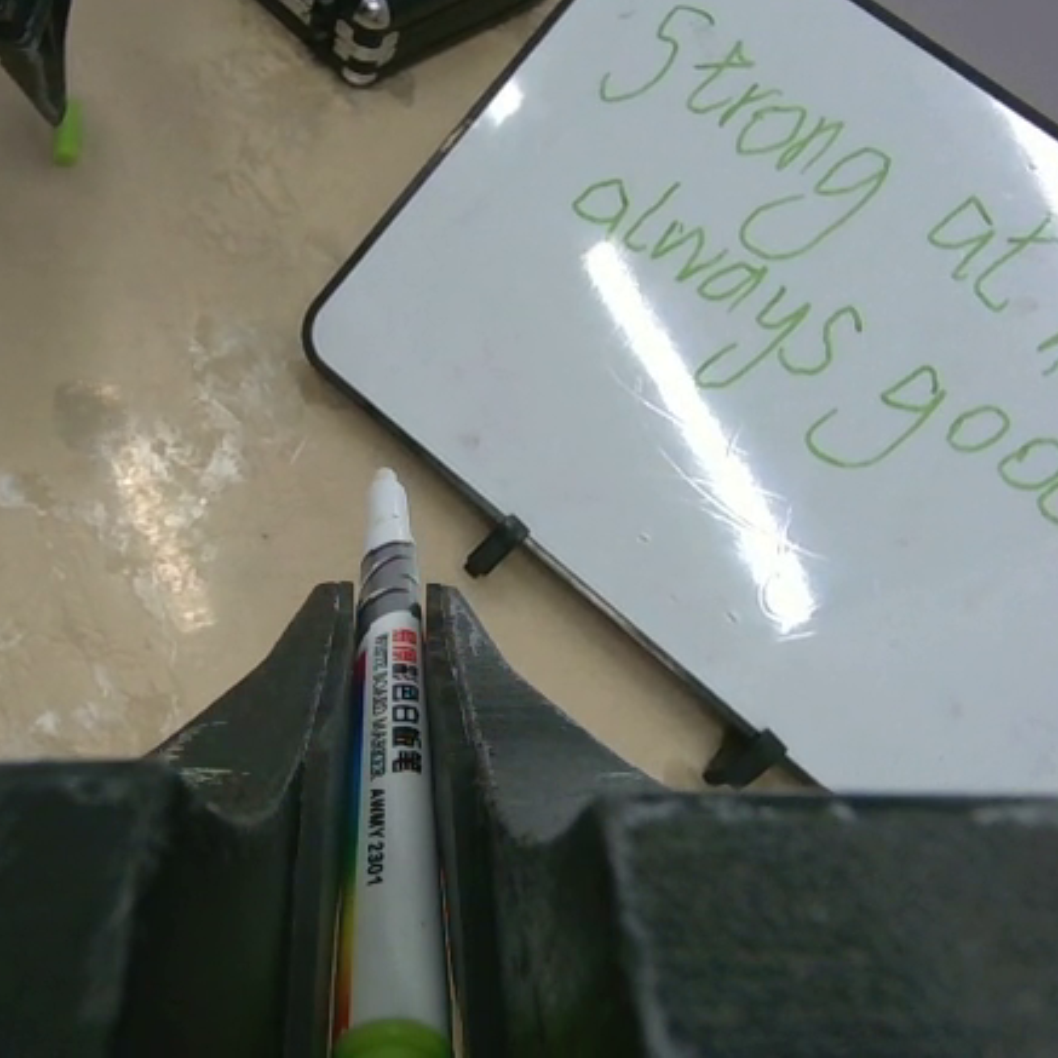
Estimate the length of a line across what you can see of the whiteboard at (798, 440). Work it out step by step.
True size ≈ 29.4 cm
Edge pixels: (638, 635), (1055, 131)
Apparent size = √((1055 - 638)² + (635 - 131)²) = 654 px
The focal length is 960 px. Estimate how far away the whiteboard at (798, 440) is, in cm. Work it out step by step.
Distance from the camera = focal length × true size / apparent size = 960 × 29.4 / 654 = 43.2 cm
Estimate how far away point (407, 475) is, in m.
0.490
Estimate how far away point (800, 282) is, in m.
0.441
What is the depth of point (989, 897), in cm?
3.1
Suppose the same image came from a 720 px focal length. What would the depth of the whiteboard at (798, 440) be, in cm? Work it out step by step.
Distance from the camera = focal length × true size / apparent size = 720 × 29.4 / 654 = 32.4 cm
